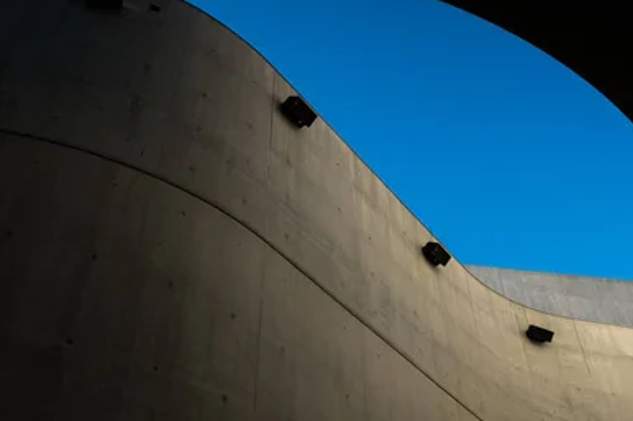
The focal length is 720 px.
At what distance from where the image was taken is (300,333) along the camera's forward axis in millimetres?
7328

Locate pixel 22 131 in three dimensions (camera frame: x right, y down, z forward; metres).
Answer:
(-2.55, -0.69, 6.43)

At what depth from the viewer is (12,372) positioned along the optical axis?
5000 mm

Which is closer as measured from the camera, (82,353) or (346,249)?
(82,353)

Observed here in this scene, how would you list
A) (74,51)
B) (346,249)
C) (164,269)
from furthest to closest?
1. (346,249)
2. (74,51)
3. (164,269)

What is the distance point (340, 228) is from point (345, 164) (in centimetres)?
129

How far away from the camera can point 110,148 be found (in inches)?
266

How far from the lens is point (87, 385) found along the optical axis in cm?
522

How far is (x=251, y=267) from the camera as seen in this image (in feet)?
23.4

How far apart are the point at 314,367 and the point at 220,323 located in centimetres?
129

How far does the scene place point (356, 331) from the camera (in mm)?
8236

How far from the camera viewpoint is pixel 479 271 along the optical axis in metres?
17.1

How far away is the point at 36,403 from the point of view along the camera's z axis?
494 cm

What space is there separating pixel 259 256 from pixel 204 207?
76cm

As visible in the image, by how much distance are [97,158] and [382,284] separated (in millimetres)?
4182

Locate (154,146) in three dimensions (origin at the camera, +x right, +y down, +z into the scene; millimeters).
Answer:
(-1556, -621, 7077)

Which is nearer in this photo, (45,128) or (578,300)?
(45,128)

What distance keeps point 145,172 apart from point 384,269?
12.8 ft

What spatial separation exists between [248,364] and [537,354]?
23.2 feet

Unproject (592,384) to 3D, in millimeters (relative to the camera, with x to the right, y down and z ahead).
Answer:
(4584, 2885, 11864)

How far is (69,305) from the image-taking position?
5.56 m

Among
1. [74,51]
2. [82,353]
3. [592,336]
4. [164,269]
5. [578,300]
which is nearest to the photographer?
[82,353]

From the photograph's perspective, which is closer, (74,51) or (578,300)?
(74,51)
